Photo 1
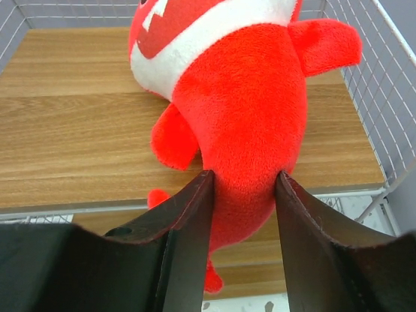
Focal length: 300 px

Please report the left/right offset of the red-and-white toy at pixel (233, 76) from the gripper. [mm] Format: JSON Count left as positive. {"left_mm": 4}
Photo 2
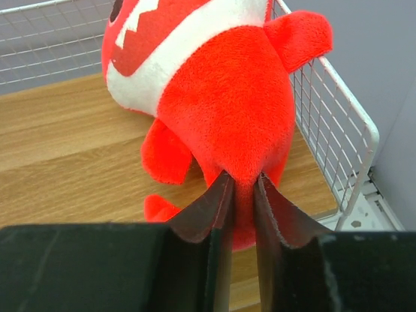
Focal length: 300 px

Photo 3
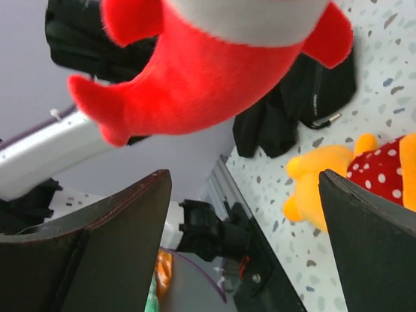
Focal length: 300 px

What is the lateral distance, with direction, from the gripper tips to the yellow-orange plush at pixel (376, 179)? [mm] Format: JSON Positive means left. {"left_mm": -134}
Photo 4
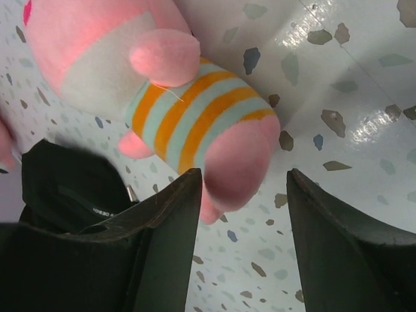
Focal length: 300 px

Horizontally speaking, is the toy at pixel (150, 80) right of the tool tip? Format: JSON {"answer": false}
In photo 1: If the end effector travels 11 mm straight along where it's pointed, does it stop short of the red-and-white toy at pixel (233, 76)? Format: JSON {"answer": true}
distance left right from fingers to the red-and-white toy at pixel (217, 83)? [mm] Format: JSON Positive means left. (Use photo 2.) {"left_mm": 12}
